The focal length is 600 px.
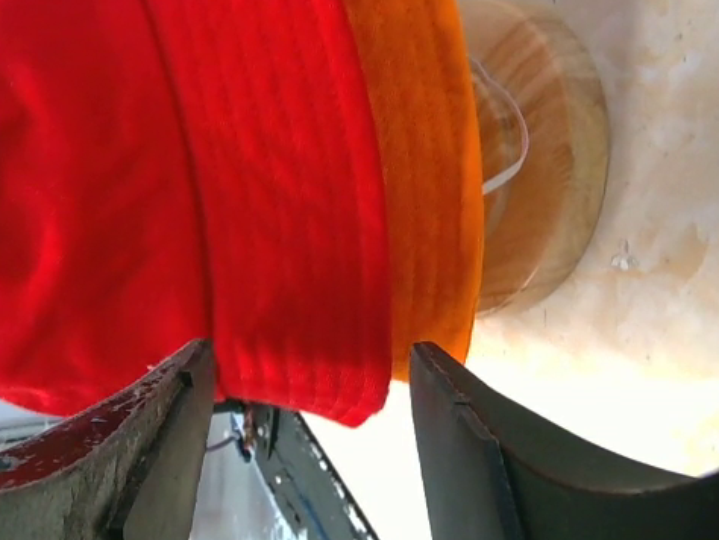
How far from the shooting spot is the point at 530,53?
0.24 m

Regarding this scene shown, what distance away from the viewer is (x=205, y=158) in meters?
0.15

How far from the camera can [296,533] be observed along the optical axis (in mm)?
563

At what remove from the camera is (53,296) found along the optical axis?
0.16m

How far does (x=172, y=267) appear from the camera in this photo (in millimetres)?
160

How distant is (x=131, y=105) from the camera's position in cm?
15.3

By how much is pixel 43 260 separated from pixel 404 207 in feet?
0.32

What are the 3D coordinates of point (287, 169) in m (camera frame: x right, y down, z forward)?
(-0.019, -0.026, 0.153)

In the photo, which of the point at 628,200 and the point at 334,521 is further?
the point at 334,521

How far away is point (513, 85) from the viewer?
25.3cm

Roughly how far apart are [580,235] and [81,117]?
0.19 m

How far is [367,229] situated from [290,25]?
5.6cm

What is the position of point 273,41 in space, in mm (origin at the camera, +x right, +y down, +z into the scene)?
(-22, -58, 150)

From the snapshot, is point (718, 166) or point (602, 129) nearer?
point (718, 166)

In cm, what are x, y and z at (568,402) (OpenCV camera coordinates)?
(9.2, 5.9, 26.7)

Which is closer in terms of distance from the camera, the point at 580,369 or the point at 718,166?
the point at 718,166

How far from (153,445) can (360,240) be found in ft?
0.26

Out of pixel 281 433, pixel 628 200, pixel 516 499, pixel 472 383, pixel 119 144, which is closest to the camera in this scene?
pixel 516 499

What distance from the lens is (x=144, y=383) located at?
10.7 cm

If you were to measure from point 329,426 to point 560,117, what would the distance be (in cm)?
34.3

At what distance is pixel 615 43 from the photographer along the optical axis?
23.4 cm

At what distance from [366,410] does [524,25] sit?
0.17 meters

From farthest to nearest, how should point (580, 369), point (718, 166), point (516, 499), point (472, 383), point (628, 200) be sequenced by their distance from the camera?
point (580, 369), point (628, 200), point (718, 166), point (472, 383), point (516, 499)
